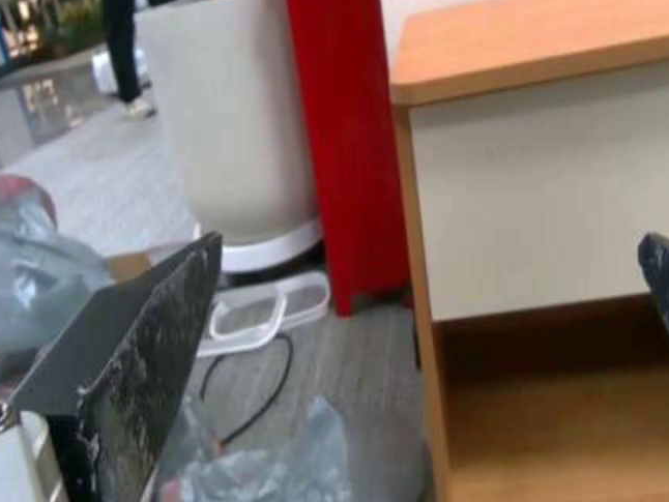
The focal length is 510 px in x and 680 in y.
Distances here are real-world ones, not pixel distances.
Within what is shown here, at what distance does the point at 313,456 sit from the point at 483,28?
398 mm

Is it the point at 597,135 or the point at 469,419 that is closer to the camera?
the point at 597,135

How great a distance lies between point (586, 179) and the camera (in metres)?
0.370

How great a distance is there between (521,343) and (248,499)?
40.9 centimetres

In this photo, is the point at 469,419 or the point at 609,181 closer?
the point at 609,181

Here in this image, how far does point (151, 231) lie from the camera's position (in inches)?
64.61

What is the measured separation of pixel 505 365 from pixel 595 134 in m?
0.384

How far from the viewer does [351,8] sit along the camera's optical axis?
83.6 centimetres

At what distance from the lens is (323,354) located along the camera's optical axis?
3.082 ft

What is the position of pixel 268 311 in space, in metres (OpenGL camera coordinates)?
(-0.133, -0.093, -1.073)

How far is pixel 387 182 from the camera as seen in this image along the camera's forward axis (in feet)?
3.073

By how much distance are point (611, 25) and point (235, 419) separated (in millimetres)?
704

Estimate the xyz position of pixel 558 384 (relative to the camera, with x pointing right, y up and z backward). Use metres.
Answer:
(0.296, -0.132, -0.642)

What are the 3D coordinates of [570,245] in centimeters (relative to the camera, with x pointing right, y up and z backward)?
(19.1, 0.3, -39.1)

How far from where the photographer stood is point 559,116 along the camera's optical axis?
0.357 metres

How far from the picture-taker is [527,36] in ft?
1.313

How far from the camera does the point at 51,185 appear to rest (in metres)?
2.368

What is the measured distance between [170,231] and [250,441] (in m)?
0.919

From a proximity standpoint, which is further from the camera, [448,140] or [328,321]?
[328,321]

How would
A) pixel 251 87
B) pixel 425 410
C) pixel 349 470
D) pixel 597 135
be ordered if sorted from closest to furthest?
pixel 597 135, pixel 349 470, pixel 425 410, pixel 251 87

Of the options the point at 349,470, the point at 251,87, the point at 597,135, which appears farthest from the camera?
the point at 251,87

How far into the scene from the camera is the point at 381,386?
841mm

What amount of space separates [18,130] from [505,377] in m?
3.789
